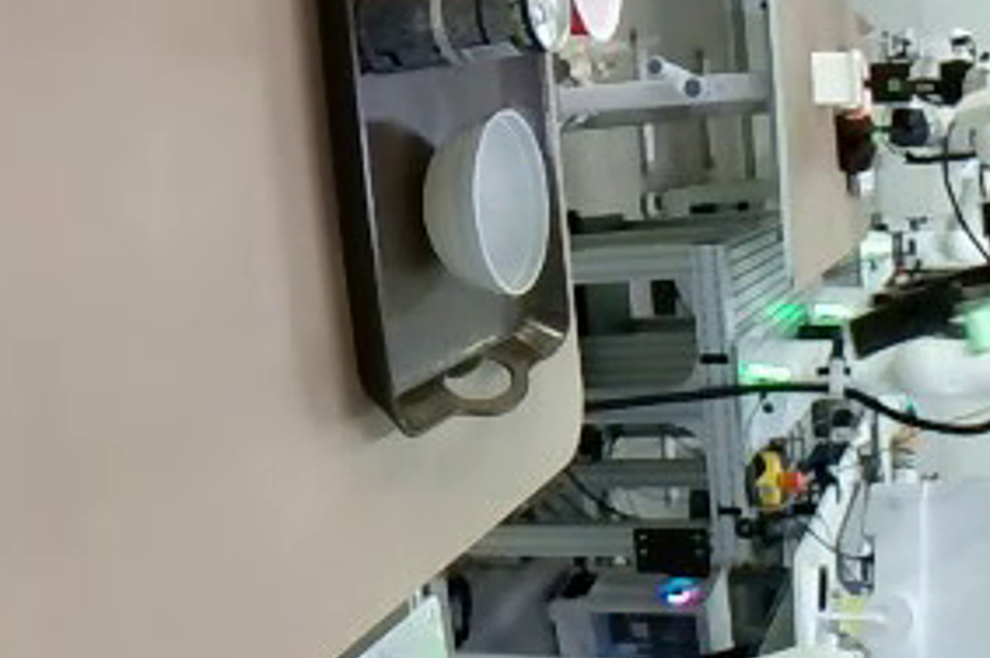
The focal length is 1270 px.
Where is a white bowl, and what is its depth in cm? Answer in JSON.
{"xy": [484, 187], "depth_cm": 80.5}
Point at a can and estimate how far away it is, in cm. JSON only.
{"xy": [453, 19], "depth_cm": 63.7}
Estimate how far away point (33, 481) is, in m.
0.443
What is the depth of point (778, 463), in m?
2.222
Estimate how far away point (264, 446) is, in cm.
60.2
